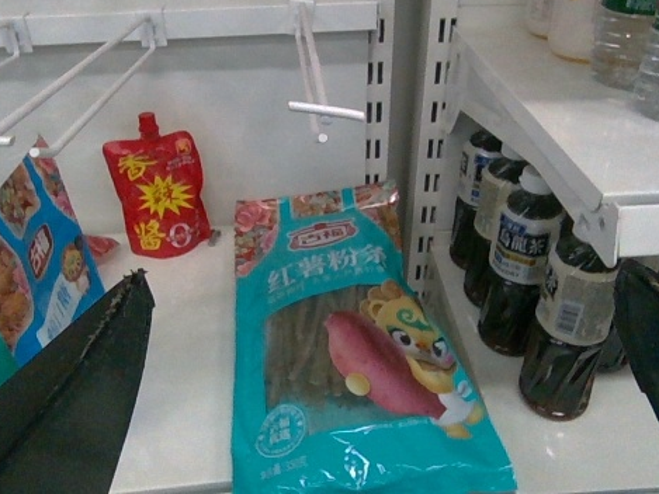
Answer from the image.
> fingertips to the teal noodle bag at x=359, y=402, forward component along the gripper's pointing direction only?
210 mm
